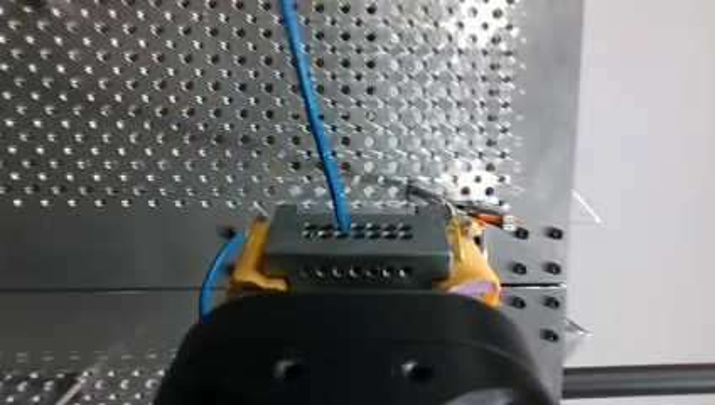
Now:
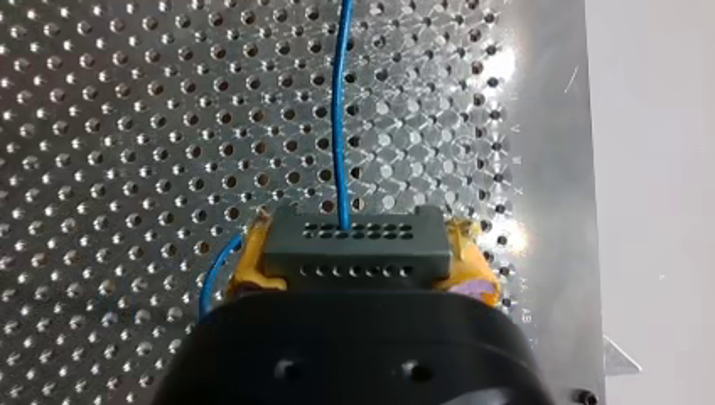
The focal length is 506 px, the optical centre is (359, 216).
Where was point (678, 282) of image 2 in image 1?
[634, 169]
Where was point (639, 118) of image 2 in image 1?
[622, 35]
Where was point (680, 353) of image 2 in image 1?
[628, 225]
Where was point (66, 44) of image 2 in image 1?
out of view
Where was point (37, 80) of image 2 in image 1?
out of view
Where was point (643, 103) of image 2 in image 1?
[627, 22]
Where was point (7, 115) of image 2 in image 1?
out of view
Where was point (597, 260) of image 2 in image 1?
[575, 145]
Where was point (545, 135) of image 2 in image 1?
[548, 39]
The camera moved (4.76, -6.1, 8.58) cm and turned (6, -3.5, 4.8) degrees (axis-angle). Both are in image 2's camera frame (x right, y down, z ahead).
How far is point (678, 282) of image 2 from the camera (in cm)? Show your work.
Same point in image 1: (634, 169)
Lens distortion: small
Corrected for the turn = (634, 169) rotated by (-6, 3.5, -4.8) degrees = (671, 197)
Parallax in y = 197 − 282 = -85 px
Pixels from centre = 197 − 216 = -19 px
Depth = (focal length × move down − pixels from centre × move ahead) ÷ parallax = (506 × (-6.1) − (-19) × 8.58) ÷ (-85) = (-3086.6 − (-163.02)) ÷ (-85) = -2923.58 ÷ (-85) = 34.4 cm
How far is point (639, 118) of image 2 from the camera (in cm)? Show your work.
Same point in image 1: (622, 35)
Lens distortion: small
Corrected for the turn = (622, 35) rotated by (-6, 3.5, -4.8) degrees = (639, 66)
Parallax in y = 66 − 118 = -52 px
Pixels from centre = 66 − 216 = -150 px
Depth = (focal length × move down − pixels from centre × move ahead) ÷ parallax = (506 × (-6.1) − (-150) × 8.58) ÷ (-52) = (-3086.6 − (-1287)) ÷ (-52) = -1799.6 ÷ (-52) = 34.6 cm
